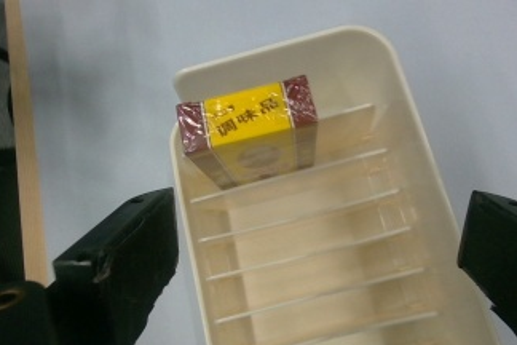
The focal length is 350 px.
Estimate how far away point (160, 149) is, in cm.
28.7
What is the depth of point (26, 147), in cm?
29.7
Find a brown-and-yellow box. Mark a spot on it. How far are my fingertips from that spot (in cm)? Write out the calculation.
Where the fingertips would meet: at (310, 211), depth ≈ 11.2 cm
Brown-and-yellow box: at (248, 130), depth ≈ 14.7 cm
Ahead = object depth − fingertip depth = 14.7 − 11.2 = 3.5 cm
Right of the fingertips ≈ -2.4 cm
Down from the fingertips ≈ -3.2 cm
Total distance = √(ahead² + right² + down²) = √(3.5² + (-2.4)² + (-3.2)²) = 5.3 cm
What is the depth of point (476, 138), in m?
0.27
